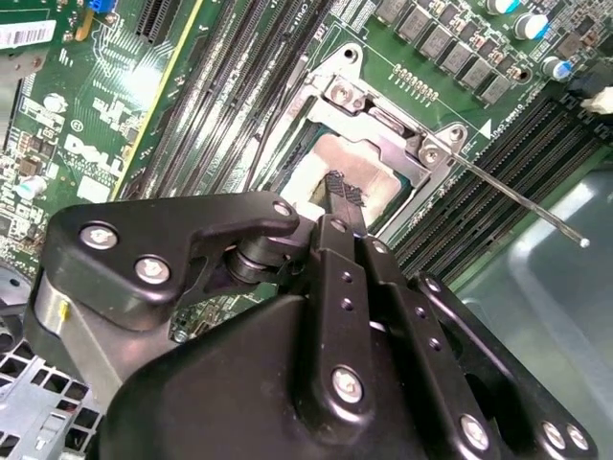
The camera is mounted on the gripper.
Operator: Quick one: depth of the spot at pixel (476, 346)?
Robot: 9.9 centimeters or so.
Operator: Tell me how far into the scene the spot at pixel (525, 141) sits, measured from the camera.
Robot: Looks like 16.1 centimeters.
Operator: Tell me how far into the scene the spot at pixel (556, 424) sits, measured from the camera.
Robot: Roughly 8.1 centimeters from the viewpoint.
